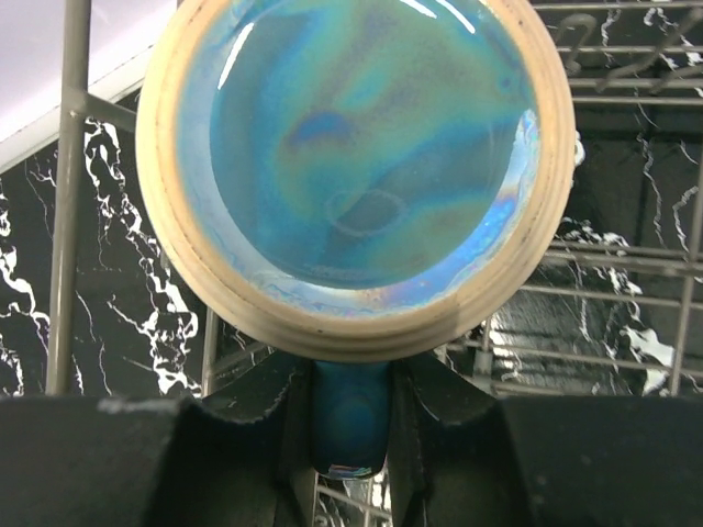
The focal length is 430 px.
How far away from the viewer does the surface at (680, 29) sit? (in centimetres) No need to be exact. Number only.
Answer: 28
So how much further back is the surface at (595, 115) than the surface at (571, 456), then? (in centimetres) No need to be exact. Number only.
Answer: 26
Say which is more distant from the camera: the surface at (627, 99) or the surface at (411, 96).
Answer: surface at (627, 99)
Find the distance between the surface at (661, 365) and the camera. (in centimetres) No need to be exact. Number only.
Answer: 28
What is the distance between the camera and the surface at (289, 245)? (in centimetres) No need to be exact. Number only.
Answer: 8
